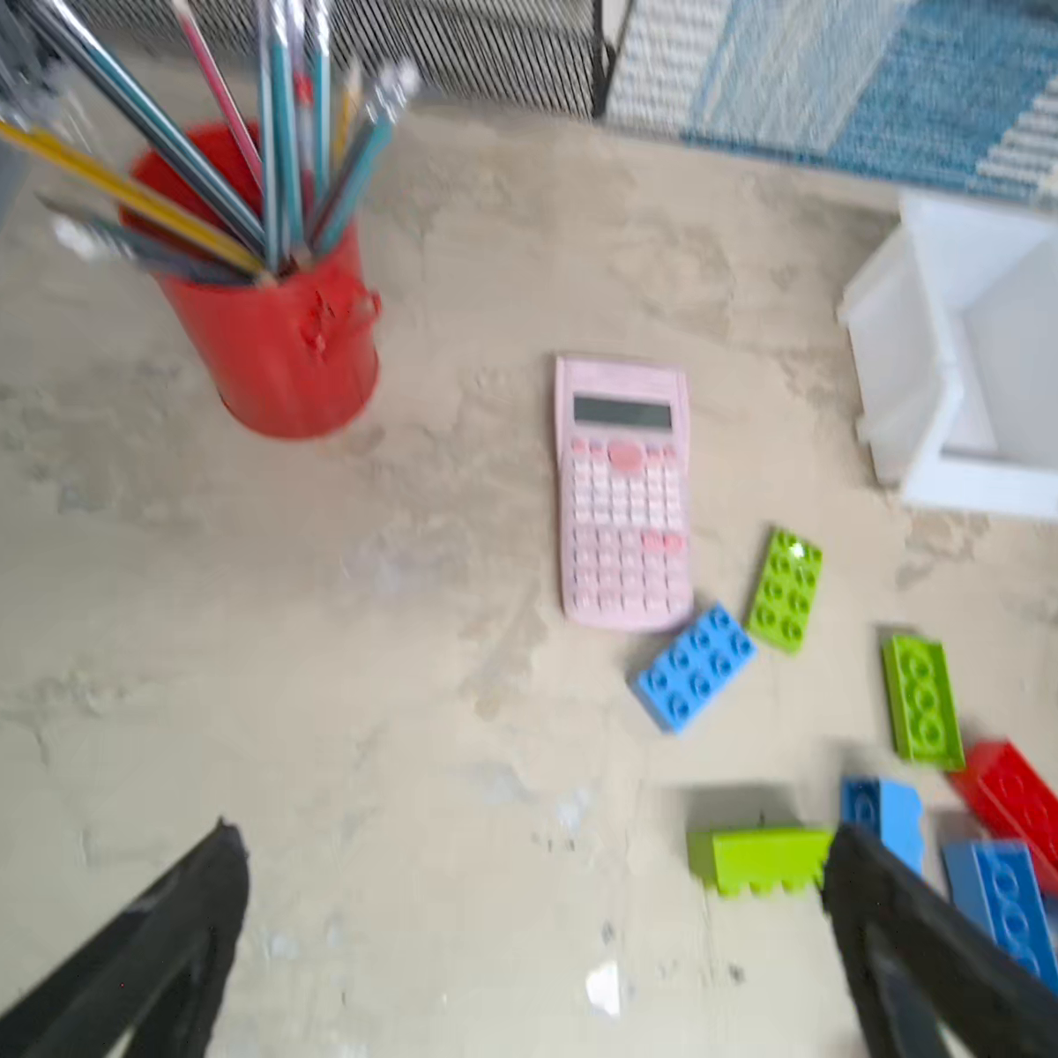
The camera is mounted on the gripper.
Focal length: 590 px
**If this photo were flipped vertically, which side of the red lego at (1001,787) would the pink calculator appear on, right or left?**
left

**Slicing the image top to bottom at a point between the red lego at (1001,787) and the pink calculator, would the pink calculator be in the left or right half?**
left

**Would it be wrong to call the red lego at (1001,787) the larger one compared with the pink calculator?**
yes

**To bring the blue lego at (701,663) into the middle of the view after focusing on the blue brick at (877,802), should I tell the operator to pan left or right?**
left

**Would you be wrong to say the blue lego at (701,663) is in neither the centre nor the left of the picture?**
no

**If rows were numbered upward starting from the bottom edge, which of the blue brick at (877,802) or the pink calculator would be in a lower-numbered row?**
the blue brick

